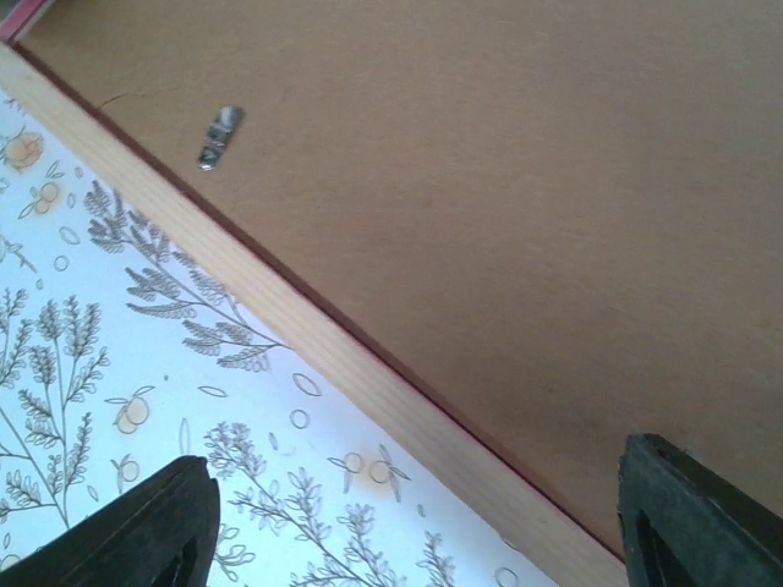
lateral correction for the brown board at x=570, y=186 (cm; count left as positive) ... -5.4
